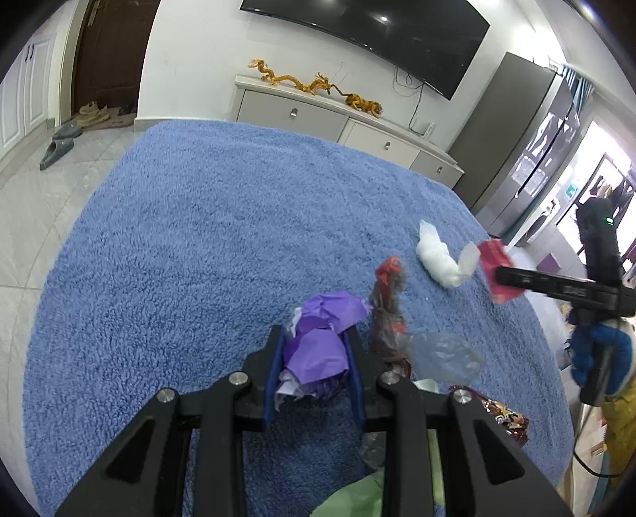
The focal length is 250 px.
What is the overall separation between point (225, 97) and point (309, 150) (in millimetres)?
1274

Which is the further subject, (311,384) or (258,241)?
(258,241)

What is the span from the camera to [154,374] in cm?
8.2

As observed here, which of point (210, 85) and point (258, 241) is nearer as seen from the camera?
point (258, 241)

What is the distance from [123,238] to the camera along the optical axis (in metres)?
0.11

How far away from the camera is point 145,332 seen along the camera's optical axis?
0.09 meters

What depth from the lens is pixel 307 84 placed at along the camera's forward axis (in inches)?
43.89

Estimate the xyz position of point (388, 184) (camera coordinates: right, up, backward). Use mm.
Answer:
(95, 108, -291)

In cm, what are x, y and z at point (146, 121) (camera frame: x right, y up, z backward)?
(-100.7, 88.2, -99.7)

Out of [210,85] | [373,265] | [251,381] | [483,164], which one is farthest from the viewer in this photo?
[483,164]

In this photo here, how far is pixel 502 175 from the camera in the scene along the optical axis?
1.35 metres

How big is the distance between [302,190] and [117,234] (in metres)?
0.15

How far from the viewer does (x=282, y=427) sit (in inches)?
3.64

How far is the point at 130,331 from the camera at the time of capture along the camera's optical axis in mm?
86

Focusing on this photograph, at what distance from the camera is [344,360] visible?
8.8 centimetres

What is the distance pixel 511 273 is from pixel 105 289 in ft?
0.99

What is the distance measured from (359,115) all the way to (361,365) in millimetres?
1418

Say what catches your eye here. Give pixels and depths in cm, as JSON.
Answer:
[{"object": "blue rug", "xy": [199, 239], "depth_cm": 13.3}, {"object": "crumpled purple wrapper", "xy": [318, 348], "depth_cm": 9.0}, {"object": "red-topped bag", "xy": [387, 302], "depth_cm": 13.8}]
